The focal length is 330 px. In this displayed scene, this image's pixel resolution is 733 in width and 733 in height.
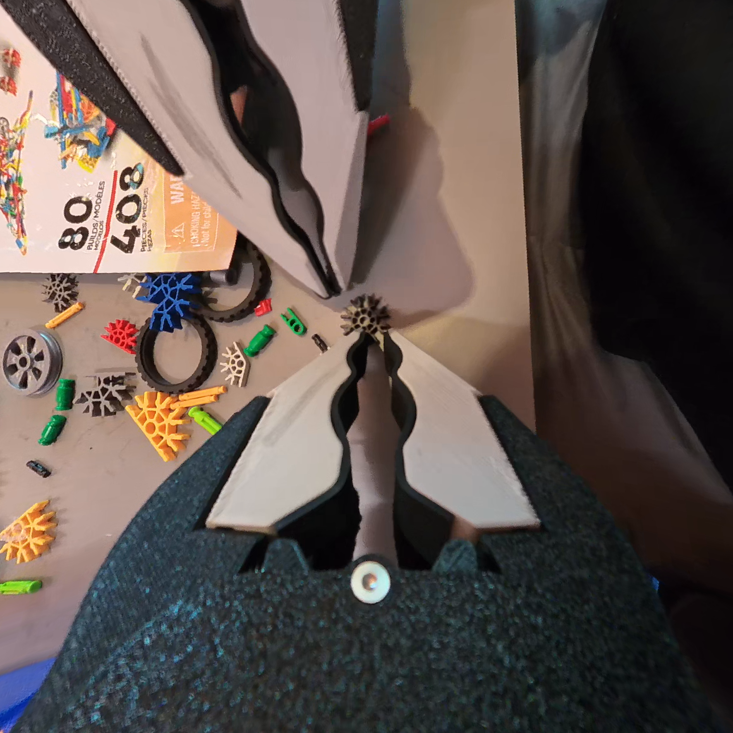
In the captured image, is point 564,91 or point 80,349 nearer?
point 80,349

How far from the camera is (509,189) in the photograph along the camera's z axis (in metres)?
0.146

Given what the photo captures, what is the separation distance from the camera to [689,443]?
19.7cm

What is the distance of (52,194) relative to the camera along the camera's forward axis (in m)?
0.199

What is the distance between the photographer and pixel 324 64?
94 mm

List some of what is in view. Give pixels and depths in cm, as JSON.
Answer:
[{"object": "dark grey snowflake-shaped connector", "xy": [364, 316], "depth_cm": 15.5}, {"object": "grey wheel hub", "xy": [30, 361], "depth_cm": 19.7}, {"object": "white construction-set box", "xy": [88, 187], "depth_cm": 19.3}, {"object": "blue connector", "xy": [169, 301], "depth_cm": 17.1}]

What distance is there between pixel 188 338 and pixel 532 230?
0.784ft

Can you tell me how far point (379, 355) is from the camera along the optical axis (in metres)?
0.156

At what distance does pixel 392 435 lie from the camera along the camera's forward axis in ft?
0.499

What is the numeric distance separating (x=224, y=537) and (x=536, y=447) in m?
0.070

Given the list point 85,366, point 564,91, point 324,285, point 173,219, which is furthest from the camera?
point 564,91

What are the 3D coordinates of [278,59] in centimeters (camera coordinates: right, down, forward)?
(-2.4, -8.3, 9.2)

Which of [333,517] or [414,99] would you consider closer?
[333,517]

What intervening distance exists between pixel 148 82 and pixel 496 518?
5.38 inches

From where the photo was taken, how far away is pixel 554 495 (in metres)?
0.067

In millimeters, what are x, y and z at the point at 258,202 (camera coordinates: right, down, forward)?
(-36, -54, 114)

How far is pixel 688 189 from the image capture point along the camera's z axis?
138 millimetres

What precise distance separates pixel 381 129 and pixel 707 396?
8.67 inches
